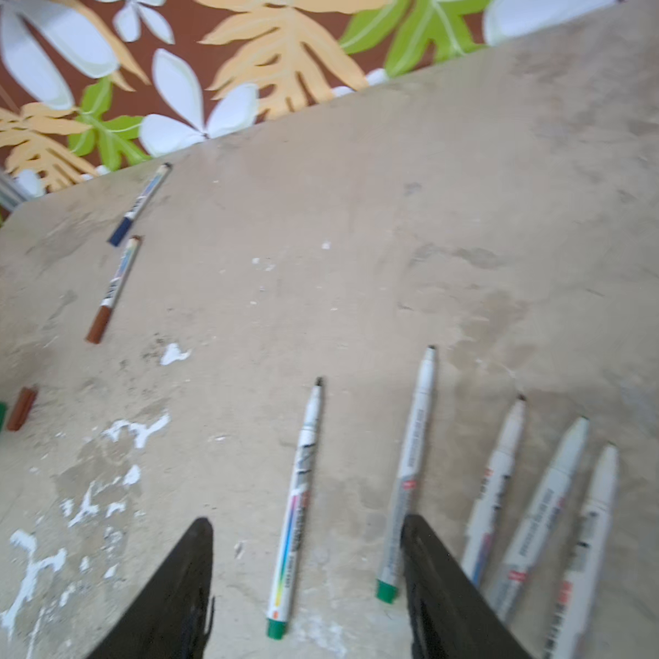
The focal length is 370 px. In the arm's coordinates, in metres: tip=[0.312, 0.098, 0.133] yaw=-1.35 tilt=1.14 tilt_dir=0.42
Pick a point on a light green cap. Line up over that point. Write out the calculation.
Light green cap: at (386, 591)
Where the gripper would land: (397, 577)
Offset right in the image ≈ -0.005 m
Offset up in the image ≈ -0.006 m
Image right, in the arm's axes = (cos(yaw), sin(yaw)) = (cos(-1.35), sin(-1.35)) = (0.219, -0.976)
Image up, in the arm's axes = (-sin(yaw), cos(yaw)) = (0.976, 0.219)
Move = offset right × image right + offset up × image up = -0.005 × (0.219, -0.976) + (-0.006) × (0.976, 0.219) = (-0.007, 0.004) m
Target = tip + move = (0.312, 0.098) + (-0.007, 0.004) = (0.305, 0.102) m
Distance to move = √((-0.007)² + 0.004²) = 0.008 m
Lined up already (within 0.02 m)? 0.008 < 0.02, so yes
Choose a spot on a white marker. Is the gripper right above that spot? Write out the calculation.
White marker: at (423, 390)
Where the gripper would land: (397, 577)
Offset right in the image ≈ 0.030 m
Offset up in the image ≈ 0.085 m
Image right, in the arm's axes = (cos(yaw), sin(yaw)) = (cos(-1.35), sin(-1.35)) = (0.219, -0.976)
Image up, in the arm's axes = (-sin(yaw), cos(yaw)) = (0.976, 0.219)
Move = offset right × image right + offset up × image up = 0.030 × (0.219, -0.976) + 0.085 × (0.976, 0.219) = (0.090, -0.011) m
Target = tip + move = (0.312, 0.098) + (0.090, -0.011) = (0.402, 0.087) m
Distance to move = √(0.090² + (-0.011)²) = 0.091 m
Lined up (within 0.02 m)? 0.091 ≥ 0.02, so no
